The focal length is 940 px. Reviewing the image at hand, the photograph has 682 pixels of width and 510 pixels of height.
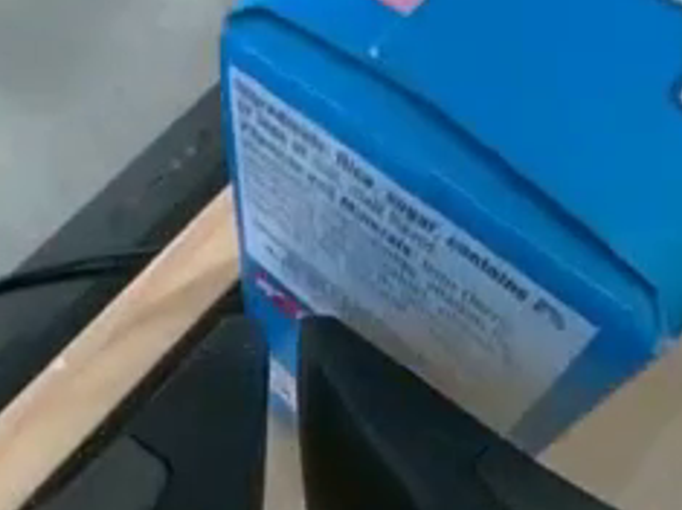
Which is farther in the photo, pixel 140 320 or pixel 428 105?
pixel 140 320

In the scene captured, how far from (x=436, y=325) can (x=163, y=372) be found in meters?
0.133

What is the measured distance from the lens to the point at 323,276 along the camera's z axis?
95 mm

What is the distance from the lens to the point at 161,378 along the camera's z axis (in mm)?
207

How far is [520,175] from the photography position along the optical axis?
0.065 meters

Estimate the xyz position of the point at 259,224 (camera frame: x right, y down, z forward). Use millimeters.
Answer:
(-9, -3, 97)

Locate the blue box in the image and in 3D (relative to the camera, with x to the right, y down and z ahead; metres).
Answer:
(578,76), at (0.016, -0.013, 0.069)

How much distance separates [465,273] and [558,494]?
0.055 ft

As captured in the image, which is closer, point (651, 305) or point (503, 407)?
point (651, 305)

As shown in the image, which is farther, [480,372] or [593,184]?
[480,372]

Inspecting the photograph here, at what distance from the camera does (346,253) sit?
0.087 meters

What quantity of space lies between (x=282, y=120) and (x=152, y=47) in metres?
1.280

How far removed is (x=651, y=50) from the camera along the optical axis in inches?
2.76

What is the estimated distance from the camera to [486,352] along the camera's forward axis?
82 mm

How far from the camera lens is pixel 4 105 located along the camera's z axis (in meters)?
1.253

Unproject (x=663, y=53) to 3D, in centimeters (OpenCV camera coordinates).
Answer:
(2.3, -1.5, 7.0)

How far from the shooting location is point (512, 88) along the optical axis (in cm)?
6.8
